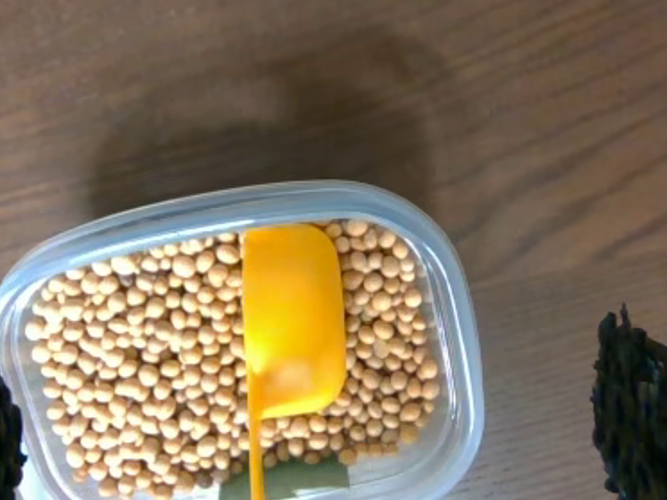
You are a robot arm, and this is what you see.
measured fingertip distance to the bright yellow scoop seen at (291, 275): 9.6 cm
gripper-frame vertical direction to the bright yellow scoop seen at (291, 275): down
